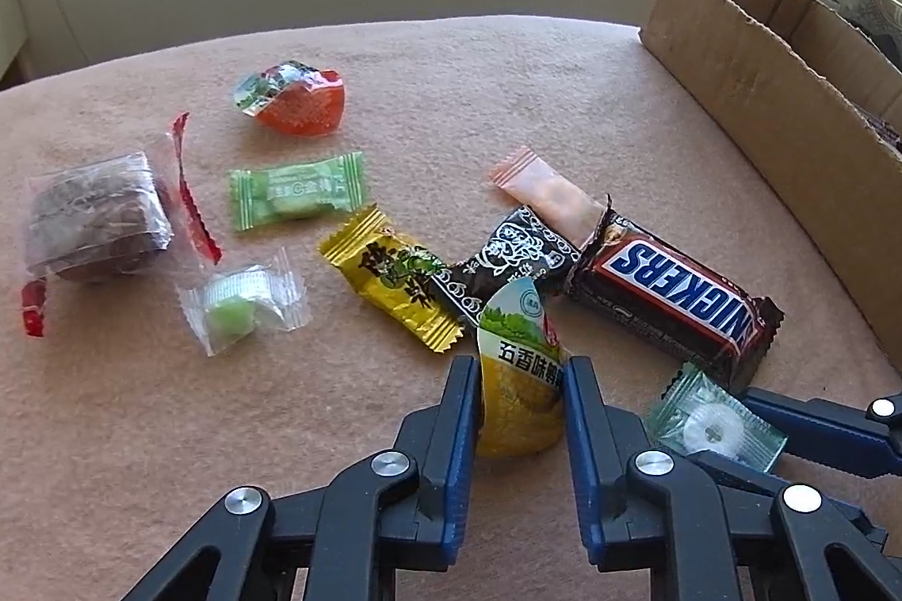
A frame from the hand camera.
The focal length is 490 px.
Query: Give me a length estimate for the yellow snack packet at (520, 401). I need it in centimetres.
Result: 4.4
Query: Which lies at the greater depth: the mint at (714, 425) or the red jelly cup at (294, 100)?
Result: red jelly cup
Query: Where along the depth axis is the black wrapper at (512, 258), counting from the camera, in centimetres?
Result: 14.7
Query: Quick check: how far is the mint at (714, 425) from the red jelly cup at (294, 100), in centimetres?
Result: 17.8
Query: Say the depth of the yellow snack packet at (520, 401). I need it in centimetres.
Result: 11.1
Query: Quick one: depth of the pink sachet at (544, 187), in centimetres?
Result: 17.6
